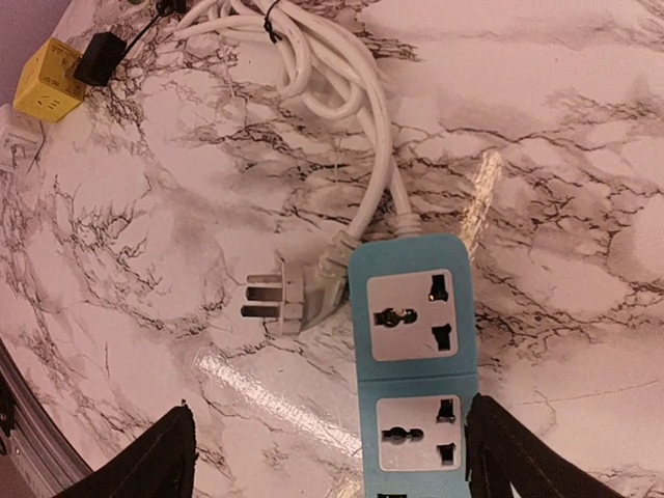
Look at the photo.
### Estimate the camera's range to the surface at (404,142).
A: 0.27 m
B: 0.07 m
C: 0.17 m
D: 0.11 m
C

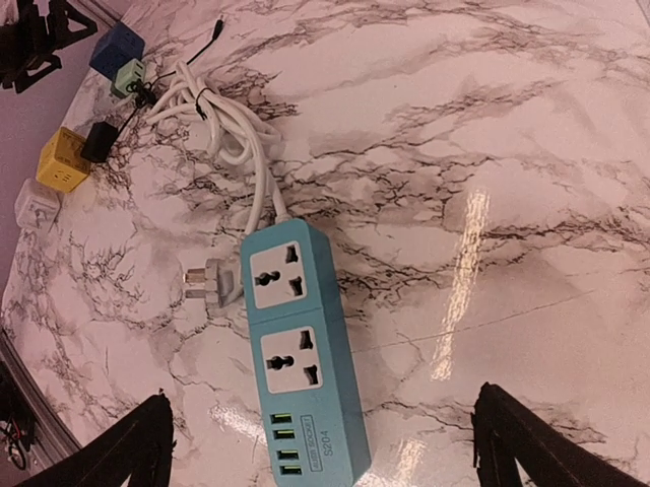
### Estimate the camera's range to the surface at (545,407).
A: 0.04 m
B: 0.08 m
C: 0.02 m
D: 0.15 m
D

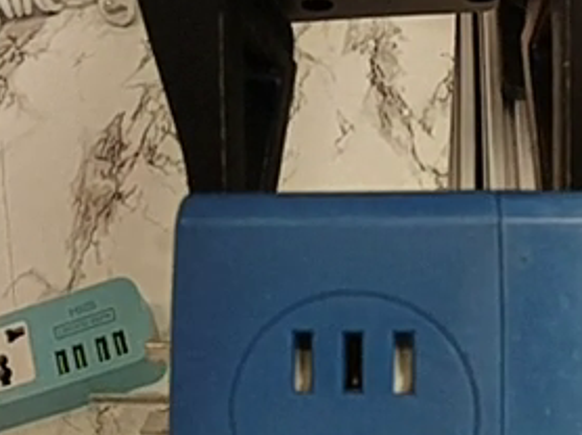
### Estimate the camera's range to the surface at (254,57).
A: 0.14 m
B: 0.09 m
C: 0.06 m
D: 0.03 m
A

